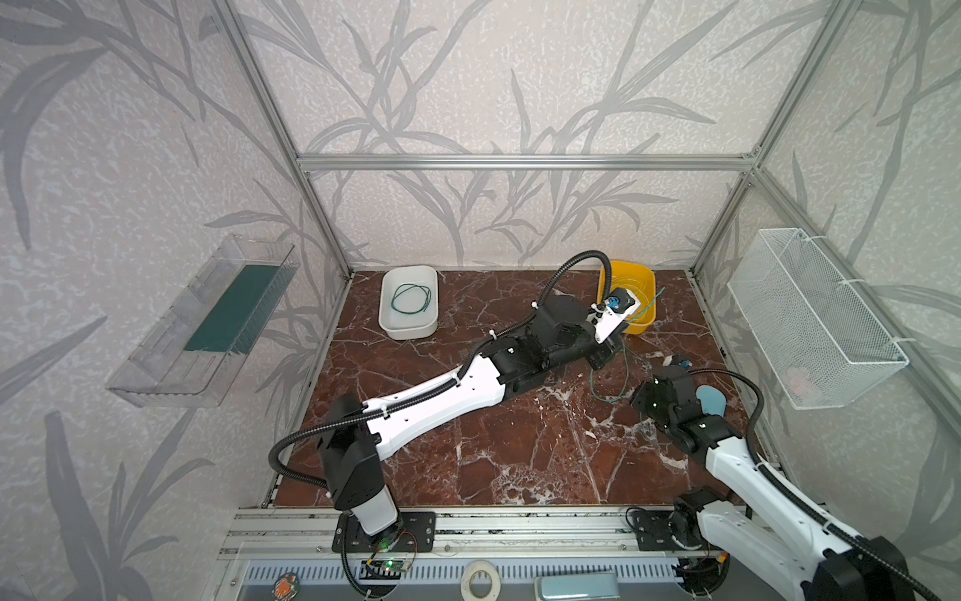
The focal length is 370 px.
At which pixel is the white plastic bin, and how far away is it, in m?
(409, 299), 1.151 m
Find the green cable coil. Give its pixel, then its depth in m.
(403, 288), 1.174 m
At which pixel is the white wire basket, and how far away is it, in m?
(833, 349), 0.621 m
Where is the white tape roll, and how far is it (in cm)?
(480, 580), 70.6 cm
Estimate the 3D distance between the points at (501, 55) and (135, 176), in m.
0.697
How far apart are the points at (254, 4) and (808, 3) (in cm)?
109.9
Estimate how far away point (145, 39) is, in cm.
58.3
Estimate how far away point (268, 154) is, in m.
0.882
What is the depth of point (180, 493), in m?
0.647
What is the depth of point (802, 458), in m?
0.845
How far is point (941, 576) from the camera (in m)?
0.580
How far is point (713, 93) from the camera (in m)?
0.866
